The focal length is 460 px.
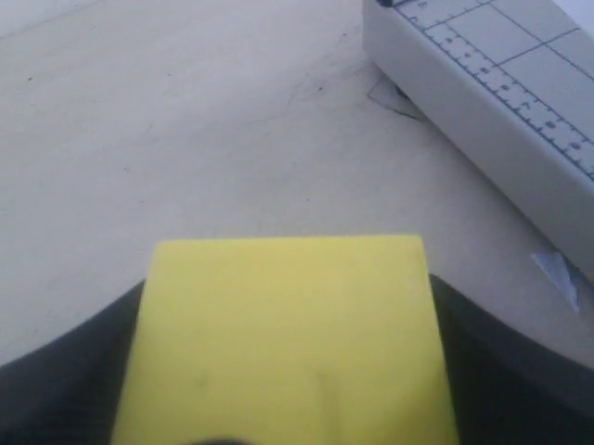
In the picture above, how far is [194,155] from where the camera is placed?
0.718 feet

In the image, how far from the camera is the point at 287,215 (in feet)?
0.632

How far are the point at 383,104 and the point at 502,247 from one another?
0.287ft

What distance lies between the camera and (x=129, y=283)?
0.609 feet

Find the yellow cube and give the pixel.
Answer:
[289, 344]

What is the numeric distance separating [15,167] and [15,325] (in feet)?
0.294

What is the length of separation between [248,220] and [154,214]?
43 millimetres

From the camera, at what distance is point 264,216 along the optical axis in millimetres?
194

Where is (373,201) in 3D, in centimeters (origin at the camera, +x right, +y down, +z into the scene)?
(3.3, 0.0, 19.0)

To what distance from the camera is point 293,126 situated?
0.722 feet

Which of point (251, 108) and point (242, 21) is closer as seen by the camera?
point (251, 108)

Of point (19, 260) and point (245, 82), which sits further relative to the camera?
point (245, 82)

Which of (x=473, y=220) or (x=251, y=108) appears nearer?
(x=473, y=220)

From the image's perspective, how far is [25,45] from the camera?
29.4 centimetres

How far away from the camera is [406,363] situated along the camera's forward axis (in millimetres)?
98

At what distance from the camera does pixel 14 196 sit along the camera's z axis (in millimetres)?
223

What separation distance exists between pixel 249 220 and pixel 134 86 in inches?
4.61

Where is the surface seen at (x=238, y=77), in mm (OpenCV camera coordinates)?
(-31, -67, 246)
